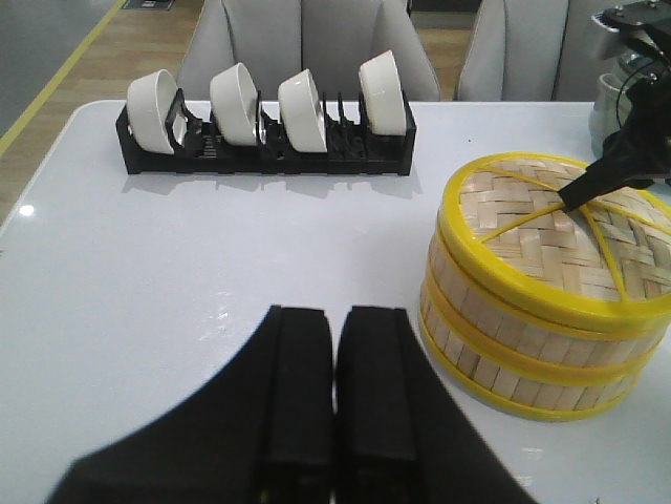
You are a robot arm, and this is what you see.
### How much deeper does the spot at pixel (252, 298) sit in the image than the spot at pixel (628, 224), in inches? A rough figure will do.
5in

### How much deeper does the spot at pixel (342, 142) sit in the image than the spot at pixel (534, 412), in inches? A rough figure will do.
12in

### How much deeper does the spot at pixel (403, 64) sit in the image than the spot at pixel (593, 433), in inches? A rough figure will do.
19in

